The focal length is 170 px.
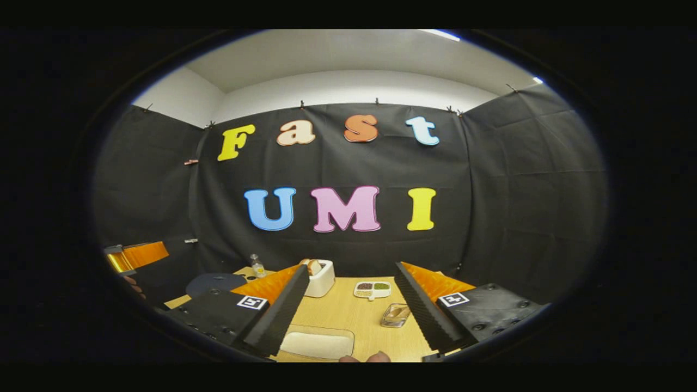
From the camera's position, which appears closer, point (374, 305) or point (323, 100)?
point (374, 305)

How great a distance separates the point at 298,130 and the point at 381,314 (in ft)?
3.626

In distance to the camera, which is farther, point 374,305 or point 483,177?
point 483,177

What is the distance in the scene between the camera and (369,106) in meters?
0.782

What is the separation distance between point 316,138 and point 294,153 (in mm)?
155

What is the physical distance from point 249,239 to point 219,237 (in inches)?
9.77

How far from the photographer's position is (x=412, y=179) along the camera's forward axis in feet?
2.683

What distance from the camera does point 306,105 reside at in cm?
82.0

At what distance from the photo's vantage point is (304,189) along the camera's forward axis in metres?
0.845

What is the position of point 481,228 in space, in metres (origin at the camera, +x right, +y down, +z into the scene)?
(0.812, 0.135, 0.743)

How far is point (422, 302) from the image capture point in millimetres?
73

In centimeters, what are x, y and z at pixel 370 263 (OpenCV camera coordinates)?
(11.7, 34.2, 87.0)

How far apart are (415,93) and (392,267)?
1.311m

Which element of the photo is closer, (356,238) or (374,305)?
(374,305)

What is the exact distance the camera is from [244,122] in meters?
0.782

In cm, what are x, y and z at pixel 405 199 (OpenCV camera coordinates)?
(29.5, -5.6, 83.0)

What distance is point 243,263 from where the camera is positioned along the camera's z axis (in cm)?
92.1

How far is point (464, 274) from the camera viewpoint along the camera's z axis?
799mm

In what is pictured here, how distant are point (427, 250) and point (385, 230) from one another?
0.994 feet

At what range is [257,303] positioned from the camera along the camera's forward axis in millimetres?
64

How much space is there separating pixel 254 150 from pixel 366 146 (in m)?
0.680
